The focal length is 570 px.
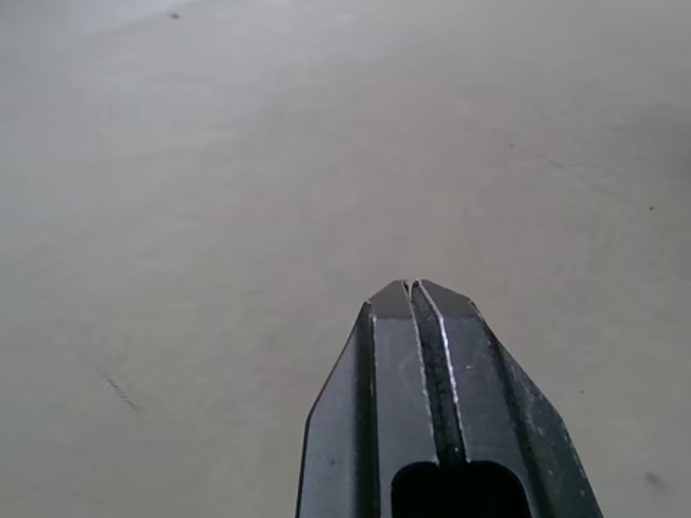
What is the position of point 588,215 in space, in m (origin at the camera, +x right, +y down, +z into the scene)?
(0.081, -0.015, 0.186)

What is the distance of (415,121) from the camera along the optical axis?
8.20 inches

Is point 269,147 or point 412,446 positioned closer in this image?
point 412,446

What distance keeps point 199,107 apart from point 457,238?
0.101 meters

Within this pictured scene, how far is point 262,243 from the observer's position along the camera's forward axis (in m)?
0.161

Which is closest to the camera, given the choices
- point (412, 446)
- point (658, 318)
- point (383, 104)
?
point (412, 446)

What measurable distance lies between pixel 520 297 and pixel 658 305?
4.3 cm

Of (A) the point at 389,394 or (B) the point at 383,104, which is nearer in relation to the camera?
(A) the point at 389,394

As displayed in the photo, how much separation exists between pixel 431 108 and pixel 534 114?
43 millimetres

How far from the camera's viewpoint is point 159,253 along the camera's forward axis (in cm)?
15.3

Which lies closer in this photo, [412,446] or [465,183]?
[412,446]

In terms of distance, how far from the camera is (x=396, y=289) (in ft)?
0.292

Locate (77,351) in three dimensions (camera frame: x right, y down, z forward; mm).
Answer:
(-62, 21, 132)

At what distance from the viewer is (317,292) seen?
0.498 feet

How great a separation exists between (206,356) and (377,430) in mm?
83

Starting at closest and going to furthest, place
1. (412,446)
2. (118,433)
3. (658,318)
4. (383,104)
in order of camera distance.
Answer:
(412,446), (118,433), (658,318), (383,104)

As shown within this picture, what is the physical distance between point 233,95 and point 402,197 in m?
0.075

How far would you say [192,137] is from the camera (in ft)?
0.618

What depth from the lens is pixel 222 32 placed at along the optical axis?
235 mm

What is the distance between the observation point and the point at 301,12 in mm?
253

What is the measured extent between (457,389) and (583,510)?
0.059 ft

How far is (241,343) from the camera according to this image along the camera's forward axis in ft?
0.458

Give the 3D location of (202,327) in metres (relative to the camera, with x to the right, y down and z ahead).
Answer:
(-0.035, 0.017, 0.141)
